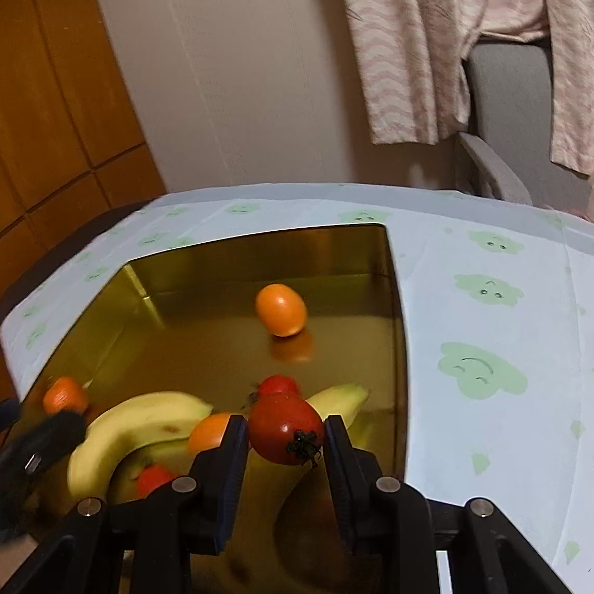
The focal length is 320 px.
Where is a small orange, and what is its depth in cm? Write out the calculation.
Position in the image: (281, 310)
Edge pixels: (265, 287), (298, 332)
Size in pixels = sqrt((298 - 265)^2 + (332 - 287)^2) = 56 px
True size: about 4.2 cm
Distance from the camera = focal length * true size / size in pixels = 320 * 4.2 / 56 = 24.0 cm
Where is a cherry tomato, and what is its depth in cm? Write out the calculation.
Position in the image: (286, 431)
Edge pixels: (248, 429), (324, 429)
Size in pixels = 324 - 248 = 76 px
True size: about 2.8 cm
Distance from the camera = focal length * true size / size in pixels = 320 * 2.8 / 76 = 11.8 cm
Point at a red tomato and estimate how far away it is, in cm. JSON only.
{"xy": [154, 476], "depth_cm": 16.0}
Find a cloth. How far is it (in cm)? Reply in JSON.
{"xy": [421, 93], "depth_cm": 67.9}
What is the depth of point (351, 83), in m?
0.873
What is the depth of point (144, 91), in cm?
109.7
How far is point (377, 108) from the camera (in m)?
0.768
